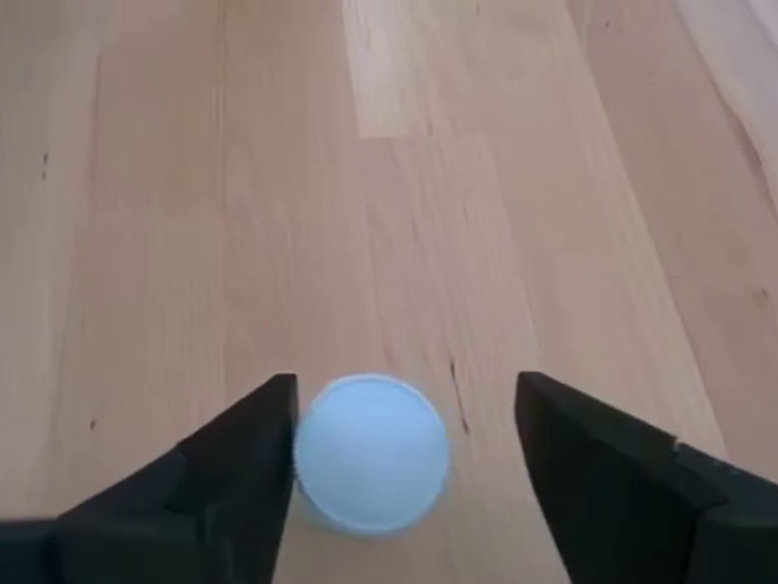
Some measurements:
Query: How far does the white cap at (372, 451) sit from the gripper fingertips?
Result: I'd put it at 1.9cm.
